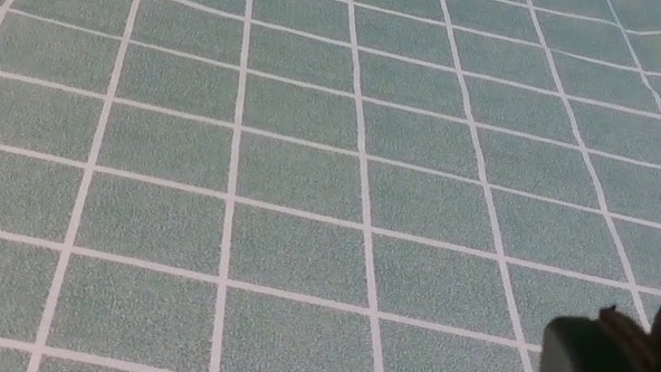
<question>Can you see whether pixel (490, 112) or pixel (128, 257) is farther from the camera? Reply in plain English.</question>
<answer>From the camera's viewpoint, the farther of pixel (490, 112) and pixel (128, 257) is pixel (490, 112).</answer>
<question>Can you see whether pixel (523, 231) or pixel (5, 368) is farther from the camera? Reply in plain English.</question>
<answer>From the camera's viewpoint, the farther of pixel (523, 231) and pixel (5, 368) is pixel (523, 231).</answer>
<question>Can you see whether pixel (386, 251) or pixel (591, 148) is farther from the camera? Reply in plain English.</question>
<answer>From the camera's viewpoint, the farther of pixel (386, 251) and pixel (591, 148) is pixel (591, 148).</answer>
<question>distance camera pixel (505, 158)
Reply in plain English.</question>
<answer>The z-distance from the camera to pixel (505, 158) is 42.9 centimeters.</answer>
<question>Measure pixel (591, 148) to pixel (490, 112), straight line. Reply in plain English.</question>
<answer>As the crow flies, pixel (591, 148) to pixel (490, 112) is 4.6 centimeters.</answer>
